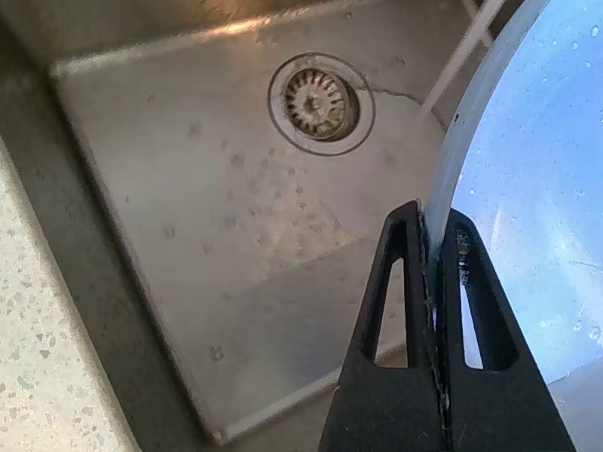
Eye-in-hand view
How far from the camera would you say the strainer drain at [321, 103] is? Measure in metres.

0.522 m

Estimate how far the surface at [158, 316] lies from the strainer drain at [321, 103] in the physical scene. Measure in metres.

0.266 m

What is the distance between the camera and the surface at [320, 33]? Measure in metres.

0.534 m

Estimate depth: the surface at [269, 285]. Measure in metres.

0.485 m

